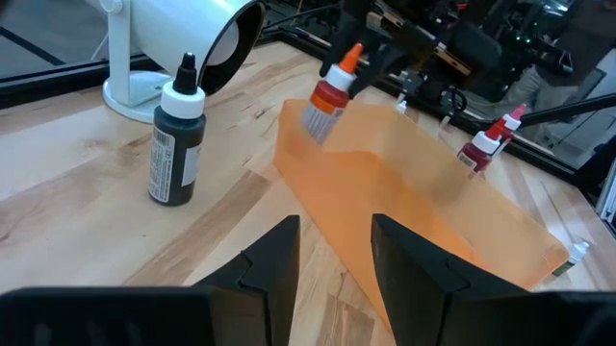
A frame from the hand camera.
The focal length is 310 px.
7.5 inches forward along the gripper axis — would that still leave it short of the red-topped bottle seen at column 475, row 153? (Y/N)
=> Y
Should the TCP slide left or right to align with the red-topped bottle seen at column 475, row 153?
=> right
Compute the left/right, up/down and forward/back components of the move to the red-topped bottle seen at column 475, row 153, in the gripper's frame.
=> right by 7.5 inches, down by 1.8 inches, forward by 10.5 inches
